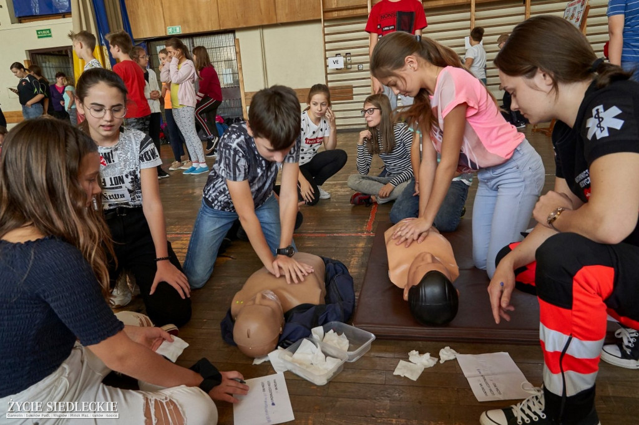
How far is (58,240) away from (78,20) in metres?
7.44

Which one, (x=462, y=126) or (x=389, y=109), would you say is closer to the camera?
(x=462, y=126)

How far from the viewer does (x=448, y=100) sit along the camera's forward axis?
6.10 feet

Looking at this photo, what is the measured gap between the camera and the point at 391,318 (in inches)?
67.4

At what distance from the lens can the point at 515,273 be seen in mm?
1452

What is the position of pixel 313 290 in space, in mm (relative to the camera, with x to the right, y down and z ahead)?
(-25, 327, 1824)

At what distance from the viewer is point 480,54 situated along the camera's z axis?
6414 millimetres

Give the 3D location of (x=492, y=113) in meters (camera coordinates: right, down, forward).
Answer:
(0.80, -0.46, 2.02)

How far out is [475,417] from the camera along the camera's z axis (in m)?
1.27

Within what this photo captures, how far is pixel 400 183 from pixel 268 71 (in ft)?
19.4

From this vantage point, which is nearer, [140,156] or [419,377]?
[419,377]

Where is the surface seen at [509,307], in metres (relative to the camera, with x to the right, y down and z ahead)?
(0.64, 0.32, 1.48)

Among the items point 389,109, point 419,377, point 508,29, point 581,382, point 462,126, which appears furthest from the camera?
point 508,29

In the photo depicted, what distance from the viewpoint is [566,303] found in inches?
39.9

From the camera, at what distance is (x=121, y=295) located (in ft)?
7.02

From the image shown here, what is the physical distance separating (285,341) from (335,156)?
2332 millimetres

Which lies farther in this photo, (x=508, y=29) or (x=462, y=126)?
(x=508, y=29)

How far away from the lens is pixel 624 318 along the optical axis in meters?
1.11

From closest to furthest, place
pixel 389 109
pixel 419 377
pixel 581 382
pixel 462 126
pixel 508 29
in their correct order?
pixel 581 382, pixel 419 377, pixel 462 126, pixel 389 109, pixel 508 29

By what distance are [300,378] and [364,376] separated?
0.72 feet

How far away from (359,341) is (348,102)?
7285mm

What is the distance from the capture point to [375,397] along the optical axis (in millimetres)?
1387

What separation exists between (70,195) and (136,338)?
58 centimetres
